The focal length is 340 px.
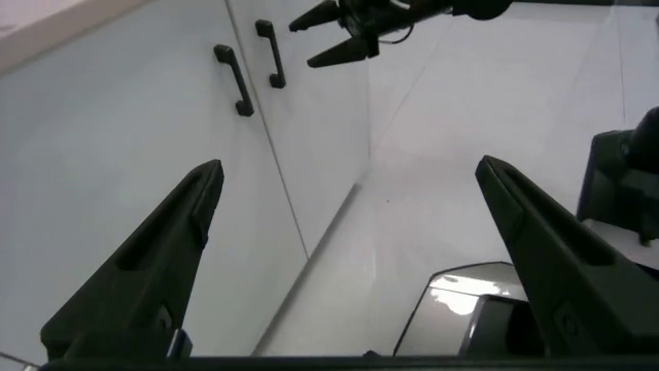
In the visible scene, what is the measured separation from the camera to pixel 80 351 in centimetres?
6.3

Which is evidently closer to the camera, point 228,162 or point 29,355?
point 29,355

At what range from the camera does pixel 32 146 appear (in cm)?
27.9

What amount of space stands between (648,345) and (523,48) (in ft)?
5.86

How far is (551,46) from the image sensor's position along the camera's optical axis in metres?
1.50

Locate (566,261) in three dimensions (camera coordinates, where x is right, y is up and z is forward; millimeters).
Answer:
(60, -18, 83)

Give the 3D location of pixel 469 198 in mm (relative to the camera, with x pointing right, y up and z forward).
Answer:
(445, -30, 1052)

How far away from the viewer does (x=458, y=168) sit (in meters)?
1.13

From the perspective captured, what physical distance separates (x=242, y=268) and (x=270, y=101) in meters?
0.29

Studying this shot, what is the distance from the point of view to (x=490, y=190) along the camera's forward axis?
0.12m

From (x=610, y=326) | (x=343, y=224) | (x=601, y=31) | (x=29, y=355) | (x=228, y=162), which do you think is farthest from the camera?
(x=601, y=31)

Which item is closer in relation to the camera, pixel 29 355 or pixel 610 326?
pixel 610 326

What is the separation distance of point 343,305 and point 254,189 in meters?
0.46

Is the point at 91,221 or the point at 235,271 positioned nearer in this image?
the point at 91,221

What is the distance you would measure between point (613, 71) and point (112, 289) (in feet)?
6.02

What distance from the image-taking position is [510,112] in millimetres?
1269

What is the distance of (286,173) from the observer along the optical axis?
0.65m

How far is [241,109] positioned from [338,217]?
2.078 feet

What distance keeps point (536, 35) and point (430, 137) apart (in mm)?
867

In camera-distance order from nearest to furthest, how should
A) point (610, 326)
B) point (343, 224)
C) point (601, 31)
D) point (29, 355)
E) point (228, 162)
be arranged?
point (610, 326) → point (29, 355) → point (228, 162) → point (343, 224) → point (601, 31)

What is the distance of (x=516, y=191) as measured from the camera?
0.356 feet

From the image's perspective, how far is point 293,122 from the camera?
24.93 inches

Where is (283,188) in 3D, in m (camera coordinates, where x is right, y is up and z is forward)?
(-0.086, 0.001, 0.658)
